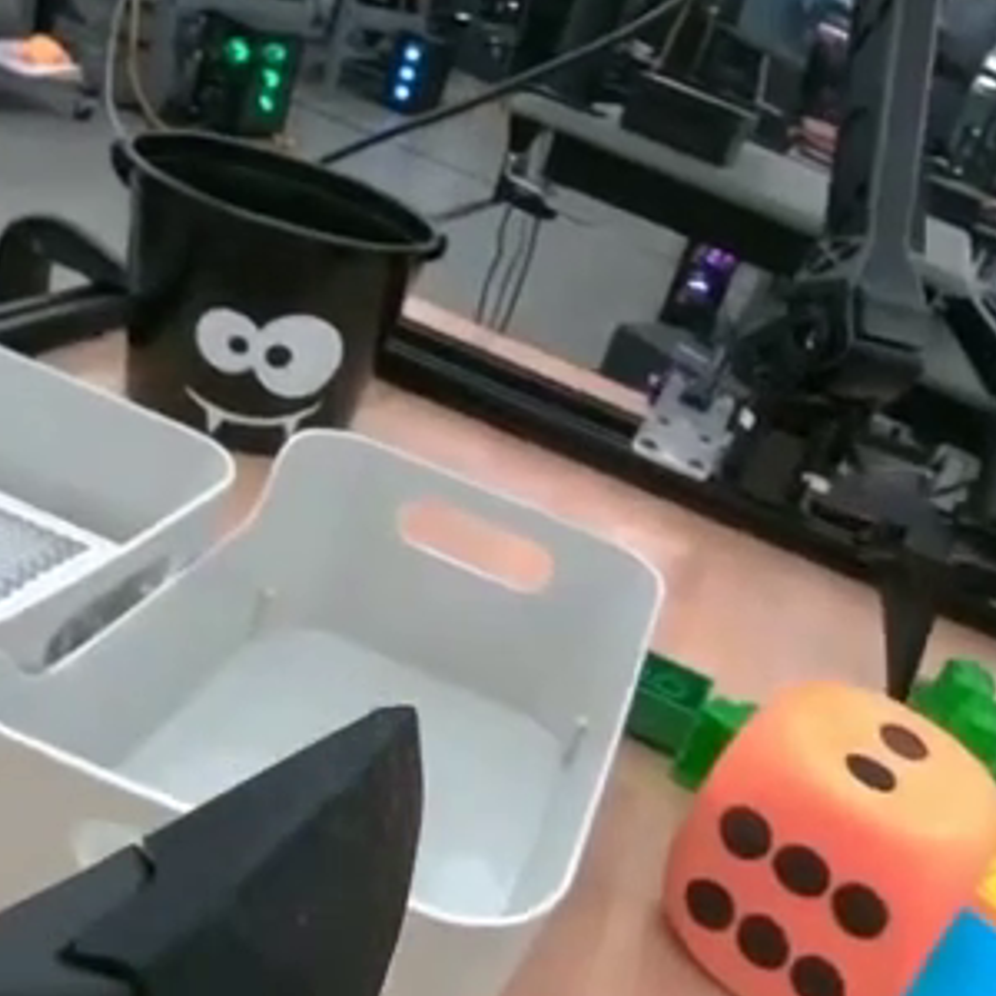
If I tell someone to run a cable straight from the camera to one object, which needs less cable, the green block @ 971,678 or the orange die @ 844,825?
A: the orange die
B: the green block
A
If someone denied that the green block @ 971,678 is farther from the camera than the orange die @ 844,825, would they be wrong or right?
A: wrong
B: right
A
